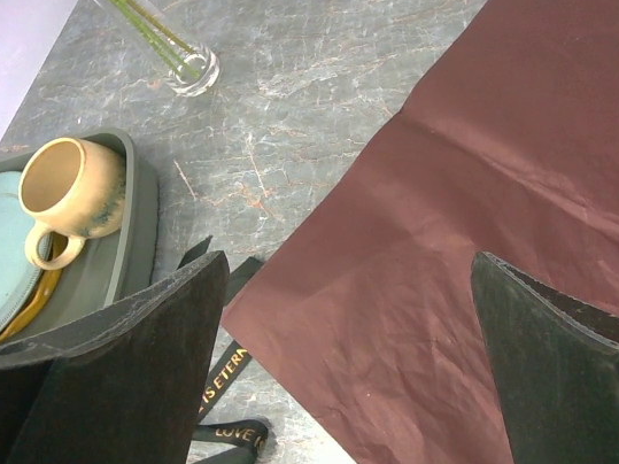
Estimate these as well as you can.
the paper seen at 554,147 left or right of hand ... right
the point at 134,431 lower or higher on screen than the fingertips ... lower
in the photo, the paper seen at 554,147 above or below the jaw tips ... above
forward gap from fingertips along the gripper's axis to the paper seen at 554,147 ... 20 cm
